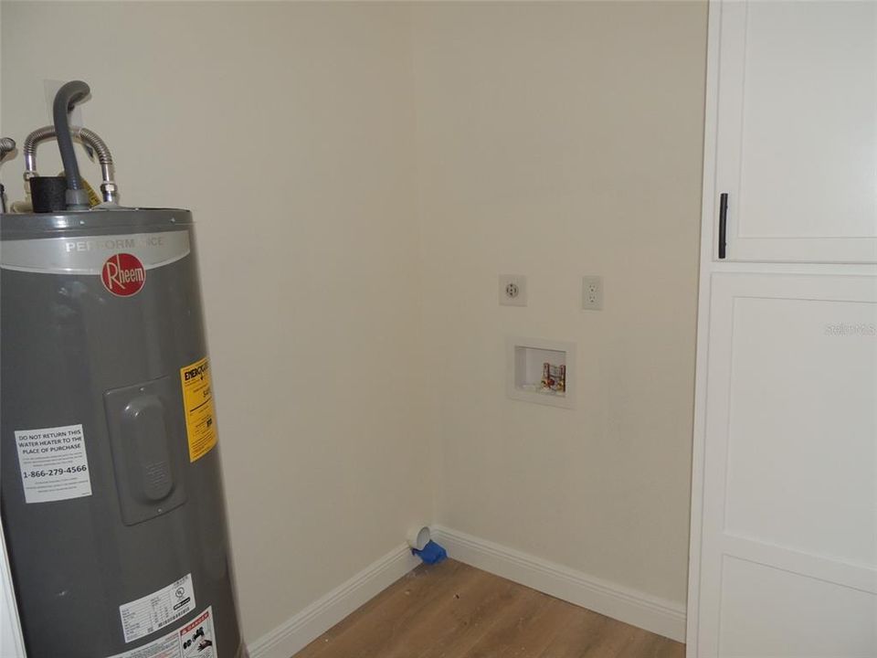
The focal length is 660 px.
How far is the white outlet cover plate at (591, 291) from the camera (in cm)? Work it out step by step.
Edges: (592, 275), (592, 310)
Real size: about 11.3 cm
Apparent size = 310 - 275 = 35 px
Distance = focal length * real size / apparent size = 660 * 11.3 / 35 = 213.1 cm
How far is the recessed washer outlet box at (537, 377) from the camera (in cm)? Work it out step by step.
Edges: (542, 339), (542, 404)
Real size: about 23.2 cm
Apparent size = 404 - 339 = 65 px
Distance = focal length * real size / apparent size = 660 * 23.2 / 65 = 235.6 cm
